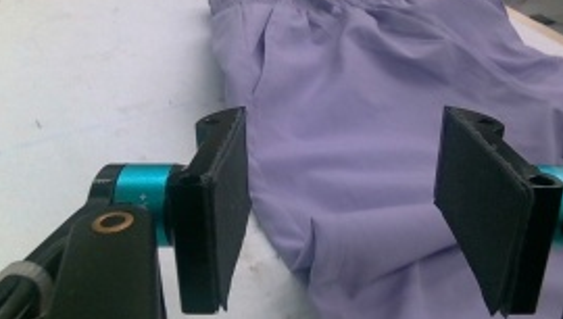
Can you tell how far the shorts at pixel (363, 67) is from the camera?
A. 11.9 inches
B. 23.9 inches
A
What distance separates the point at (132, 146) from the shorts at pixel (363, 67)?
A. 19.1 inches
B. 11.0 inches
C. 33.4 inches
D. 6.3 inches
D
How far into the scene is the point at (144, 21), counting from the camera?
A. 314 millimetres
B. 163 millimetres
A
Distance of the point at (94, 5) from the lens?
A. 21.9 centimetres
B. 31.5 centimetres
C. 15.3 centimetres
B
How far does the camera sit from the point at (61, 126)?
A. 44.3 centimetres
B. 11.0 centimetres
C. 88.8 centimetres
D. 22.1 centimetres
D
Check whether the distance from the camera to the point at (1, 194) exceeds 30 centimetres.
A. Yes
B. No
B
